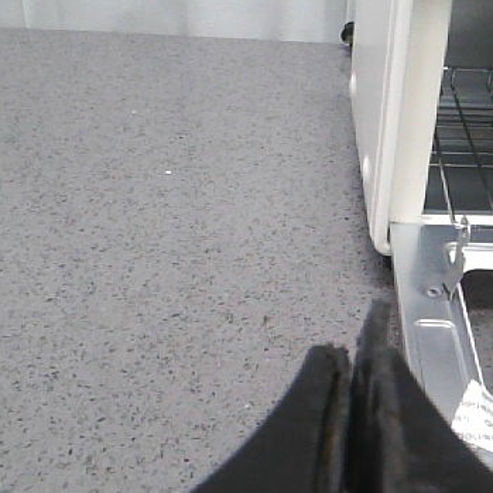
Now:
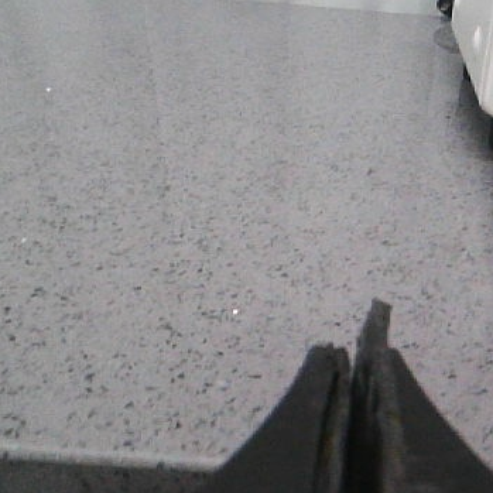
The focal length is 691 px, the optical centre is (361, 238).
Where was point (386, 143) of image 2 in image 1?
[282, 269]
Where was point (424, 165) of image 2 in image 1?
[319, 302]
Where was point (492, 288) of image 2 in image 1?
out of view
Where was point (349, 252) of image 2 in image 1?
hidden
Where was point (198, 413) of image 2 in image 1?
out of view
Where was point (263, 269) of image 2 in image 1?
out of view
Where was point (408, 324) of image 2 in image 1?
out of view
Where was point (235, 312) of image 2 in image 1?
out of view
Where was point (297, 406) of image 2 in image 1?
on the gripper
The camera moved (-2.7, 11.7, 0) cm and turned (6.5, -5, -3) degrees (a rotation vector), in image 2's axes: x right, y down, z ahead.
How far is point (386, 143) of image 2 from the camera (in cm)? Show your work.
Match in image 1: (282, 269)
Lens distortion: small
Corrected for the turn = (282, 269) rotated by (-6.5, 5, 3) degrees = (339, 345)
Parallax in y = 345 - 143 = 202 px
Pixels from centre = 345 - 238 = 107 px
Depth = (focal length × move down - pixels from centre × move ahead) / parallax = (691 × 11.7 - 107 × 0) / 202 = (8084.7 - 0) / 202 = 8084.7 / 202 = 40.0 cm
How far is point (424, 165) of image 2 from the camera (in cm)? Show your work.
Match in image 1: (319, 302)
Lens distortion: small
Corrected for the turn = (319, 302) rotated by (-6.5, 5, 3) degrees = (374, 381)
Parallax in y = 381 - 165 = 216 px
Pixels from centre = 381 - 238 = 143 px
Depth = (focal length × move down - pixels from centre × move ahead) / parallax = (691 × 11.7 - 143 × 0) / 216 = (8084.7 - 0) / 216 = 8084.7 / 216 = 37.4 cm
